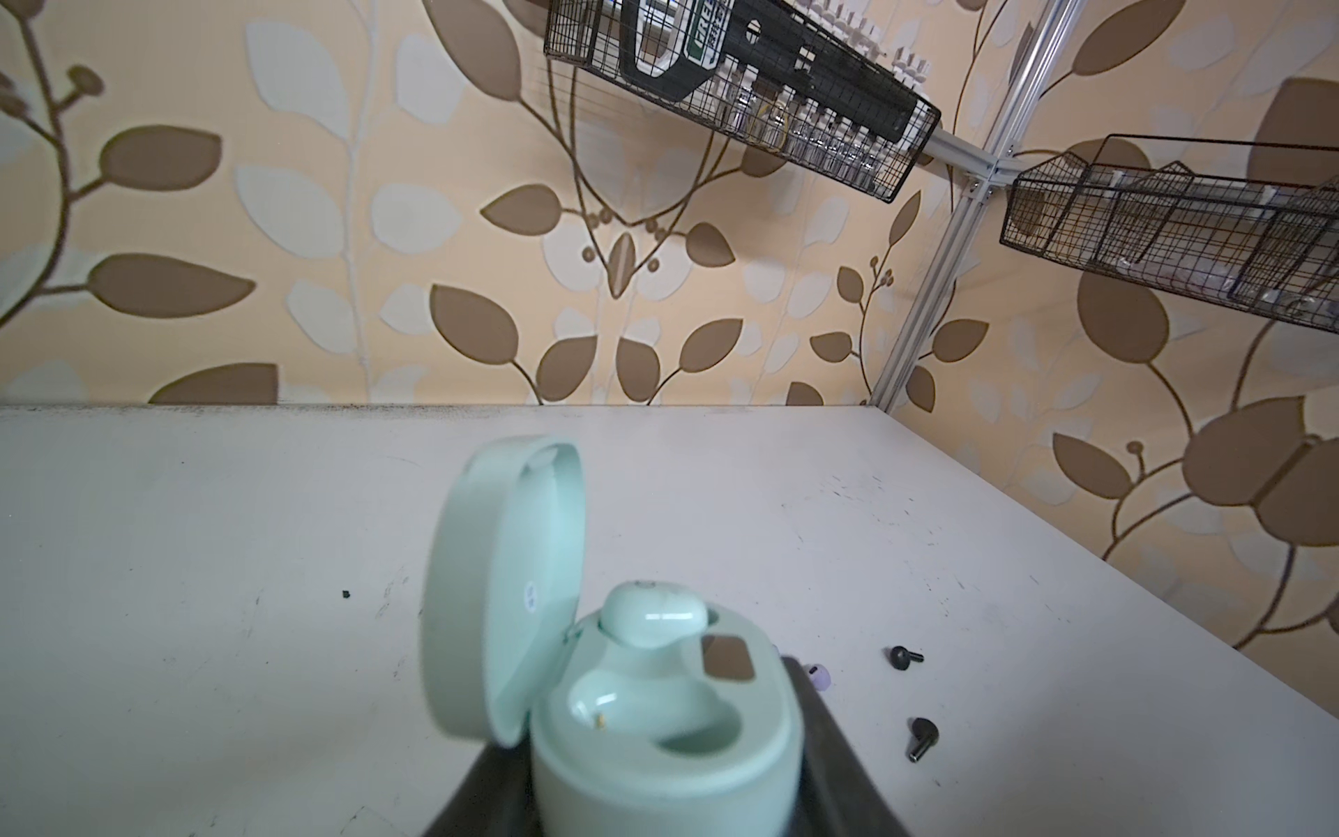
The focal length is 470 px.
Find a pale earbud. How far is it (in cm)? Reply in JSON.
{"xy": [653, 614], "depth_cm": 8.6}
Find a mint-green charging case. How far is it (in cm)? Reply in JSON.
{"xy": [667, 734], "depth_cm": 7.0}
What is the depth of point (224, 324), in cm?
44.6
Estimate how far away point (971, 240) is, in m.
0.814
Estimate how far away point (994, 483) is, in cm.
78.4
